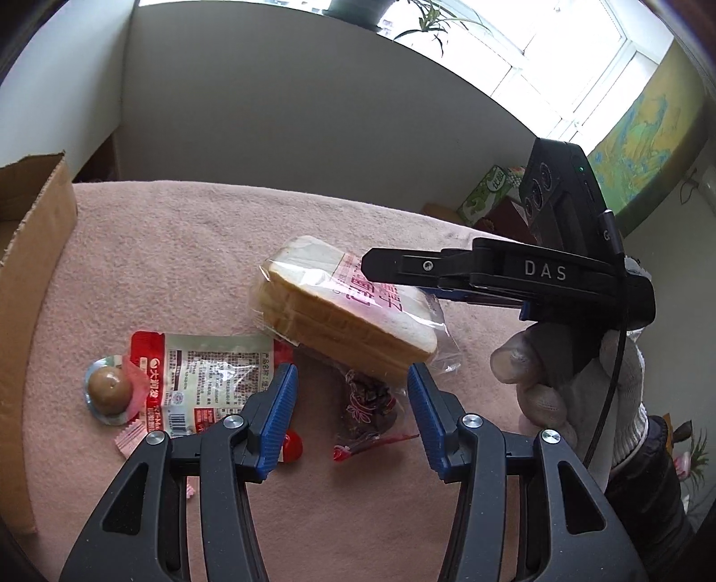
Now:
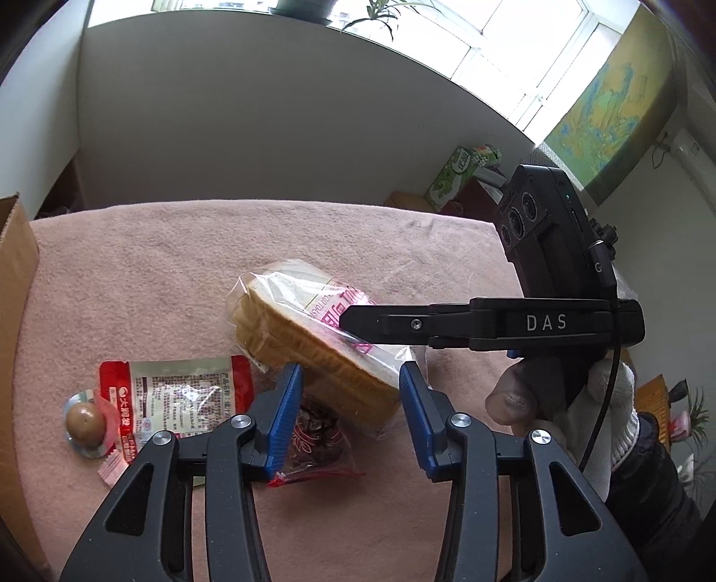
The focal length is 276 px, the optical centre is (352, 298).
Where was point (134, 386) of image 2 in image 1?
[168, 358]
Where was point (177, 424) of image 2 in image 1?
[211, 399]
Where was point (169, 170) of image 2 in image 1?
[209, 157]
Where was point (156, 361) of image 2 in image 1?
[194, 335]
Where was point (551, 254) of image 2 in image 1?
moved
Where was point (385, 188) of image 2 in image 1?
[419, 199]
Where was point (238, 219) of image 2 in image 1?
[287, 209]
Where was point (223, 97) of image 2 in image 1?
[270, 91]
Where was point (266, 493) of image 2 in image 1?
[292, 478]
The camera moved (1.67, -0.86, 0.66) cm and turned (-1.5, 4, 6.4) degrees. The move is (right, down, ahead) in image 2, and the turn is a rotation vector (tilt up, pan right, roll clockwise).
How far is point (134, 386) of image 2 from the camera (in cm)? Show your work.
Match in image 1: (168, 358)
Lens distortion: too large to triangulate
Depth by eye ~ 11.9 cm
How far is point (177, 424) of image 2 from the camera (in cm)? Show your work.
Match in image 1: (211, 399)
Lens distortion: too large to triangulate
Depth by eye ~ 11.4 cm
